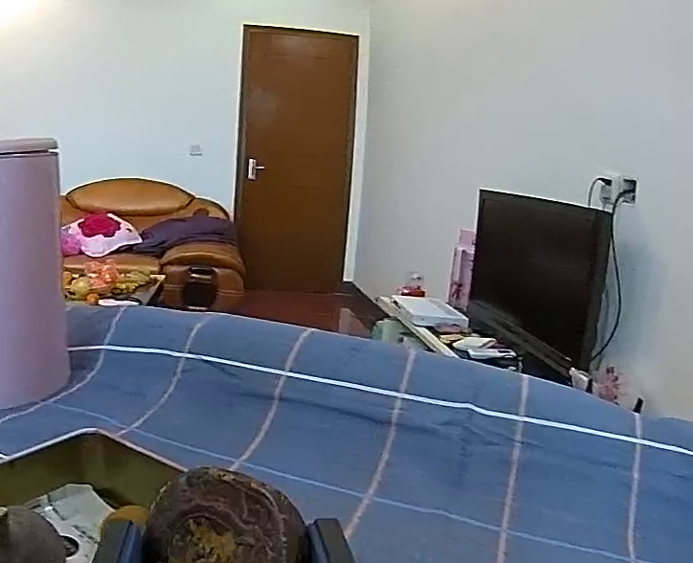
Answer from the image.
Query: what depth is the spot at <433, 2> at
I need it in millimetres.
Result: 3113 mm
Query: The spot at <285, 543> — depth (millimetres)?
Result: 102 mm
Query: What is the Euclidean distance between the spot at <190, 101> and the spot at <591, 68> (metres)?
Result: 3.145 m
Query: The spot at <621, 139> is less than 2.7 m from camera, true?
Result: yes
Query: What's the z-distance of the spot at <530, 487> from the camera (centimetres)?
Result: 35.9 cm
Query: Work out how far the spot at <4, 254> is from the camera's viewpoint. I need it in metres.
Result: 0.386 m
